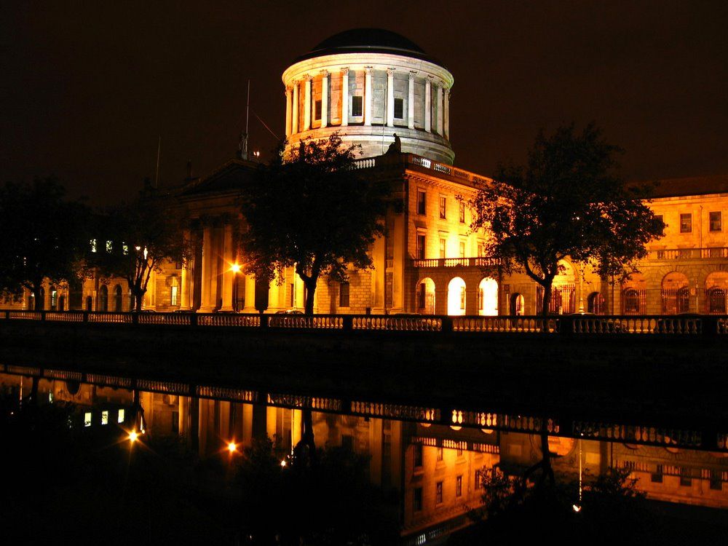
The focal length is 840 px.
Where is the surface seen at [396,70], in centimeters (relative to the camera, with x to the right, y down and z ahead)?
(296, -1852, 7688)

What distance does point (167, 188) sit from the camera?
76.9 m

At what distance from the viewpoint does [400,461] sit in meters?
16.7

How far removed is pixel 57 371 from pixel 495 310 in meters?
32.3

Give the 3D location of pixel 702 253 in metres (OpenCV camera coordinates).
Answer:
(21.07, -1.20, 52.44)

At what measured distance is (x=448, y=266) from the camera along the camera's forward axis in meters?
57.2

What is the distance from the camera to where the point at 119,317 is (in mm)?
48594

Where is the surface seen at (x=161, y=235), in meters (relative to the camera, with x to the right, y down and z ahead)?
(-15.87, -2.94, 65.88)

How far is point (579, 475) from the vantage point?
15.1m

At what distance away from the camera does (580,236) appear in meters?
40.1

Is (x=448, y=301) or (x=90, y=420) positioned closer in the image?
(x=90, y=420)

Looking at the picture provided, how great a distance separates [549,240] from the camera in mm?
40844

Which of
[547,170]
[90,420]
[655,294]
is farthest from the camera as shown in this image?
[655,294]

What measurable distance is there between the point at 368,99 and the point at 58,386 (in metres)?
50.9

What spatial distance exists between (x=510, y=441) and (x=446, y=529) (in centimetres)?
714

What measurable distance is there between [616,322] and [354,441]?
14.8 meters

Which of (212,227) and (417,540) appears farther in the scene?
(212,227)

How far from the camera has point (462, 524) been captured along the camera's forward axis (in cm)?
1209

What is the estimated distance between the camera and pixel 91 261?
218ft

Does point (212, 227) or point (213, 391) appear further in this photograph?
point (212, 227)

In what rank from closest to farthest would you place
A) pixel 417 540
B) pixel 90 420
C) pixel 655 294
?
1. pixel 417 540
2. pixel 90 420
3. pixel 655 294

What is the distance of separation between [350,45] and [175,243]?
25.4m

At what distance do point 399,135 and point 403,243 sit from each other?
19.2 metres
